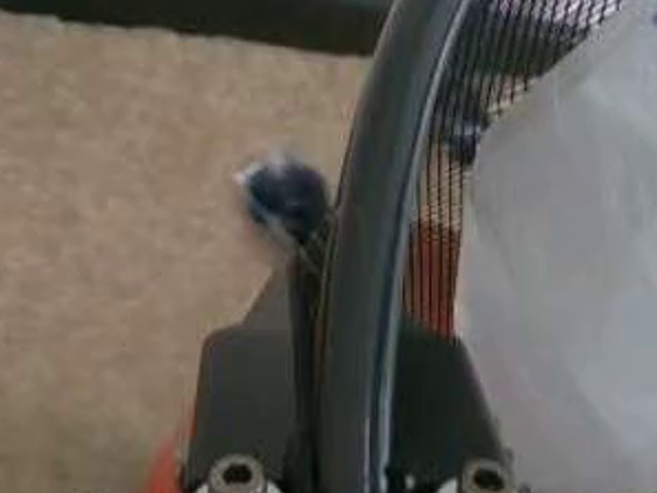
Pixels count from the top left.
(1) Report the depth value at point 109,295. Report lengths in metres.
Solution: 0.386
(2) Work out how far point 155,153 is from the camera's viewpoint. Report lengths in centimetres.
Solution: 42.4
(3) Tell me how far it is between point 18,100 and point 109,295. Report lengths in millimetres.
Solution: 96
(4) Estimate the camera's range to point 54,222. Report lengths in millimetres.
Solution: 381
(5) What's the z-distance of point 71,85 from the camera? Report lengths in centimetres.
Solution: 40.8
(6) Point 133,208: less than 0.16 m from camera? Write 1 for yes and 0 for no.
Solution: 0
